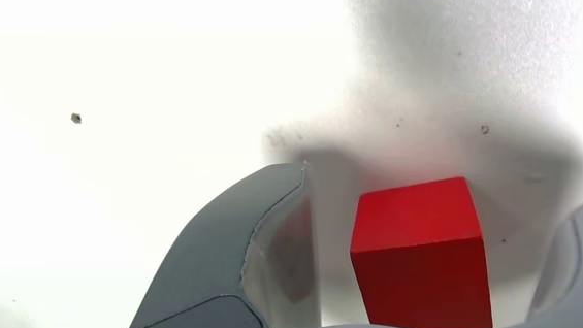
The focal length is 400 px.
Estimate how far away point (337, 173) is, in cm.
15.7
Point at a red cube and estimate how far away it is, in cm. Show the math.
Location: (418, 255)
Edges: (356, 273), (484, 252)
Span in pixels = sqrt((484 - 356)^2 + (273 - 252)^2) = 130 px
Actual span ≈ 3.9 cm
Distance from the camera = focal length * actual span / span in pixels = 400 * 3.9 / 130 = 12.0 cm
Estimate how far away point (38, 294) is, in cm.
23.3
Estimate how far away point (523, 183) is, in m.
0.145
